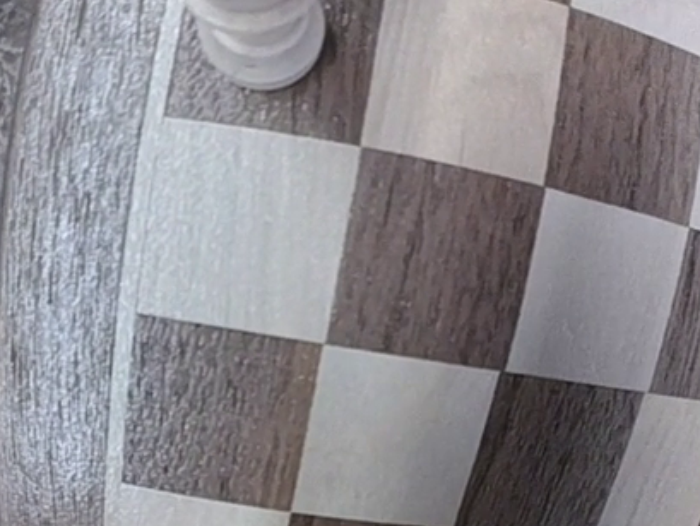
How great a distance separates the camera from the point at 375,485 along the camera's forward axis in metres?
0.09

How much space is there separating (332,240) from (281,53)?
0.096 ft

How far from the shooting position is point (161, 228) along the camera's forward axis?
0.279ft

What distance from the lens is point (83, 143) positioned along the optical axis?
8.2cm

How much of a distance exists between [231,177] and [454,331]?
42mm

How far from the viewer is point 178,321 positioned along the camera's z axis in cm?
8.7

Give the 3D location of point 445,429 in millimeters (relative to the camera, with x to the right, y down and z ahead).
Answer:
(16, 27, 94)

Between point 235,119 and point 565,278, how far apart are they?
0.06 meters

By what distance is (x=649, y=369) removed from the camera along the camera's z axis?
0.10 metres

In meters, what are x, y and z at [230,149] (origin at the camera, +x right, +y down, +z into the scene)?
(-0.018, -0.017, 0.085)

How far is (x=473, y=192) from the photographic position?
0.09 m

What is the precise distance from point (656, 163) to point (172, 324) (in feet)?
0.28

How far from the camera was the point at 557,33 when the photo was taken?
0.284 ft

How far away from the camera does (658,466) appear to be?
0.10m

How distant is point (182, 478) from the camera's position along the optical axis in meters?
0.09

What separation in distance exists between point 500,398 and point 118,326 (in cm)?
6.3

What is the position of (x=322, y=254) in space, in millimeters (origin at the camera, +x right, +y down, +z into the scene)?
(-4, -1, 88)

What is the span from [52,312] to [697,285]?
111 millimetres
